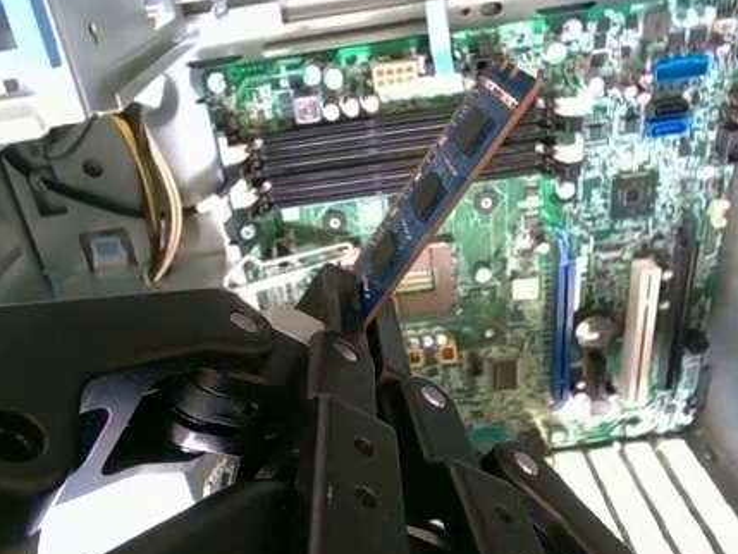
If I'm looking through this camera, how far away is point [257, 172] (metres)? 0.317 m
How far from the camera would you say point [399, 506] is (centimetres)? 8.2 cm
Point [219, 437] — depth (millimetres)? 108 mm
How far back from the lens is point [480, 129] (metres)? 0.134 m
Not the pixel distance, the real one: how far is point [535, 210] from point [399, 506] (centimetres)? 28.3 cm
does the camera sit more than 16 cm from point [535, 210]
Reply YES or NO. YES
